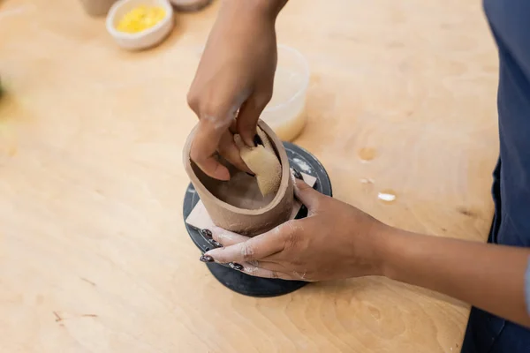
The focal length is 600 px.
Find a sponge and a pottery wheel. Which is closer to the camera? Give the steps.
Sponge: pixel (261, 163), depth ≈ 51.0 cm
Pottery wheel: pixel (248, 280), depth ≈ 56.4 cm
Compare the depths: 51.0 < 56.4
Closer: sponge
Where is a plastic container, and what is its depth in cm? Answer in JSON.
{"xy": [288, 94], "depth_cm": 67.4}
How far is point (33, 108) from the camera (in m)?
0.75
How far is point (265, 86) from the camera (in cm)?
49.9
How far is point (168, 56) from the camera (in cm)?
76.6
